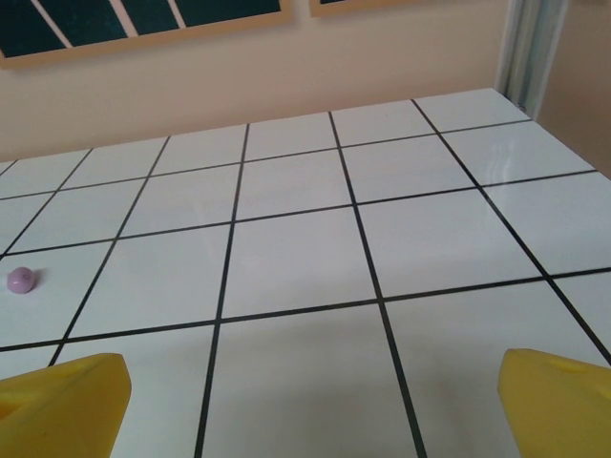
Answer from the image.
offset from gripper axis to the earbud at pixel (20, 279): 8in to the left, then 3in down.
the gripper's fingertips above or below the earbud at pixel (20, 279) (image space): Below.
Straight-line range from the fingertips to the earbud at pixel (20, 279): 11in.
